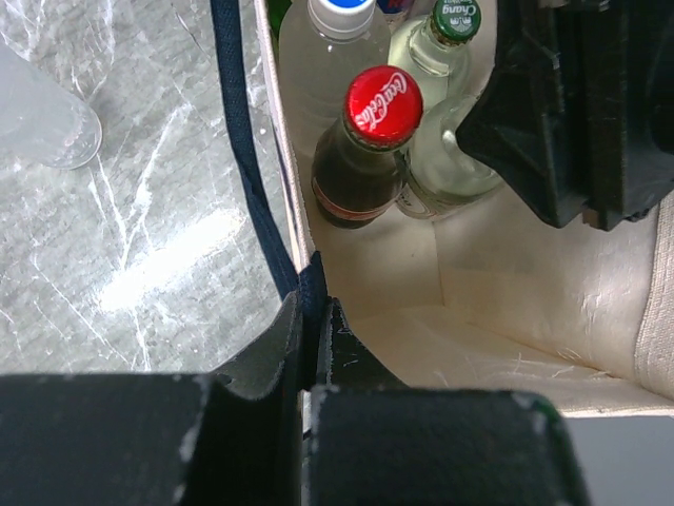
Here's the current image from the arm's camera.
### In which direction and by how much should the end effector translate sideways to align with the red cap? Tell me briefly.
Probably 2.3 centimetres to the right.

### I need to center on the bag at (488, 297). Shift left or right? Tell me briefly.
My answer: right.

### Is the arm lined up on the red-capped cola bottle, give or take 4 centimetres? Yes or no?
yes

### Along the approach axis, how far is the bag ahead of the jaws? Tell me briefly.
8.5 centimetres ahead.

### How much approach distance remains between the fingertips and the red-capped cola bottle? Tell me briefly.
The red-capped cola bottle: 7.2 centimetres.

